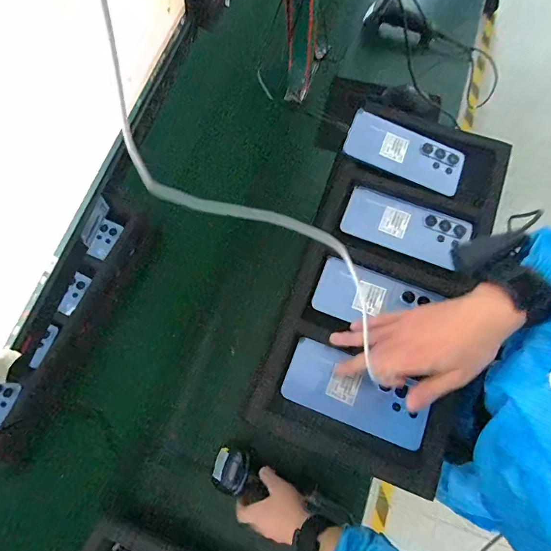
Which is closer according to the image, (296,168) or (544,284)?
(544,284)

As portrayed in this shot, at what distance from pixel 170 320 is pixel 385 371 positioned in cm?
41.8

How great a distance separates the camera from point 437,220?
525 mm

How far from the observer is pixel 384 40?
0.949 metres

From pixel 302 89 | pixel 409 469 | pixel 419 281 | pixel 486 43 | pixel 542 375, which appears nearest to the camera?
pixel 542 375

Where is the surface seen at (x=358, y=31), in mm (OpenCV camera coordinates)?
(210, -622, 980)

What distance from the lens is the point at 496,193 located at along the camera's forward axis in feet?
1.782

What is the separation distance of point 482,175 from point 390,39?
0.588m

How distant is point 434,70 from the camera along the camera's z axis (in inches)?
38.67

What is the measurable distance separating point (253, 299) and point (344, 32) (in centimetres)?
78.7

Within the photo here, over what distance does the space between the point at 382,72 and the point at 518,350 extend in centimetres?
90.4

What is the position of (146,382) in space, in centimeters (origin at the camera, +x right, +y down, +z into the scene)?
(-22.6, 18.8, 67.4)

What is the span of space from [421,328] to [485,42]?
208.2 centimetres

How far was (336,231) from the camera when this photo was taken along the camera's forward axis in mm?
530

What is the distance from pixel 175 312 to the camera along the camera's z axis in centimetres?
68.4

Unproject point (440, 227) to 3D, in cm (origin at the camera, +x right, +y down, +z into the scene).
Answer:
(22.5, -6.6, 52.4)

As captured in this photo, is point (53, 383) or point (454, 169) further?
point (53, 383)

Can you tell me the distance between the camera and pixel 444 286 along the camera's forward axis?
1.632 ft

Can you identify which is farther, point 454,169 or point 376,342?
point 454,169

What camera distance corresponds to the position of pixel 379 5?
0.915 metres

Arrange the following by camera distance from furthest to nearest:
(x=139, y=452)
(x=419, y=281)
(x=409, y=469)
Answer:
1. (x=139, y=452)
2. (x=419, y=281)
3. (x=409, y=469)

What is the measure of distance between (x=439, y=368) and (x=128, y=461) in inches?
20.17

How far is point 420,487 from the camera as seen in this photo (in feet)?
1.363
